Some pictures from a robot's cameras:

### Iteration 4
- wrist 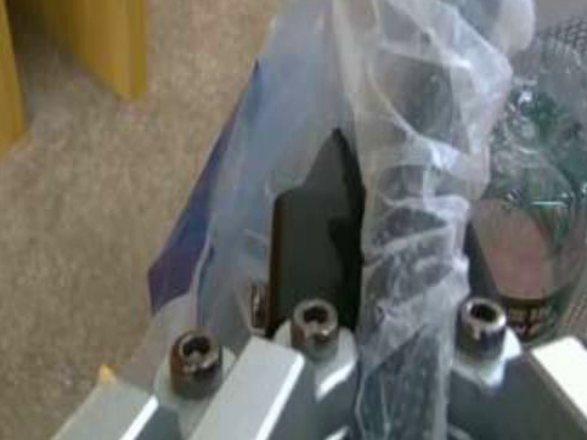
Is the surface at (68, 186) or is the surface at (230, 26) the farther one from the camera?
It would be the surface at (230, 26).

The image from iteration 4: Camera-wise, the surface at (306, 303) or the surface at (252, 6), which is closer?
The nearer one is the surface at (306, 303).

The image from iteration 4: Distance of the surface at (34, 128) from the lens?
The depth is 52.0 cm.


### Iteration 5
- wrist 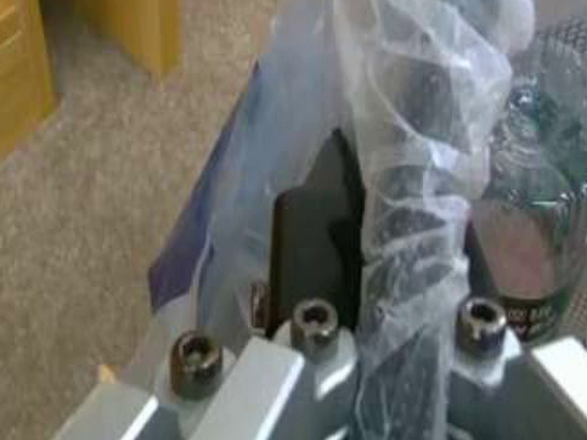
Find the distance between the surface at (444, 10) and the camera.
11.0 cm or so.


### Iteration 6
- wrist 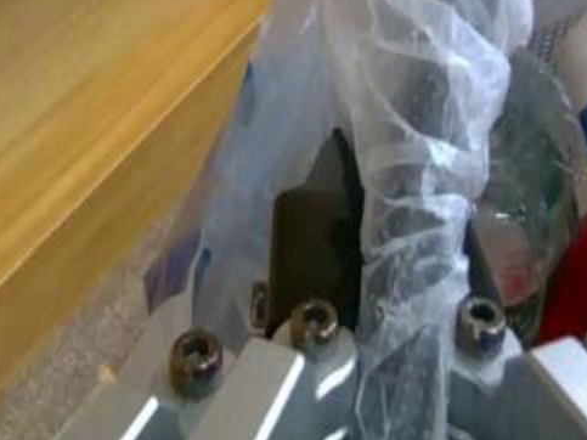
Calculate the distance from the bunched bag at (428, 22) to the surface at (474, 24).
That's roughly 0.9 cm.

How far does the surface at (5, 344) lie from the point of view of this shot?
Roughly 41.1 cm.

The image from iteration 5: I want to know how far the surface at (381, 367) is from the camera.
Maybe 9.9 cm.

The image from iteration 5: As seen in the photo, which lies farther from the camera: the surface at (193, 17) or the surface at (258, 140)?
The farther one is the surface at (193, 17).

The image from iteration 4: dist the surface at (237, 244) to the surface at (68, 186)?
Roughly 37.9 cm in a straight line.

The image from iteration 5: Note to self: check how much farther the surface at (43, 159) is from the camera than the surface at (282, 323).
Looks like 37.0 cm.

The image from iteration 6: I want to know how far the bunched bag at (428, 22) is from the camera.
I'd estimate 11.1 cm.

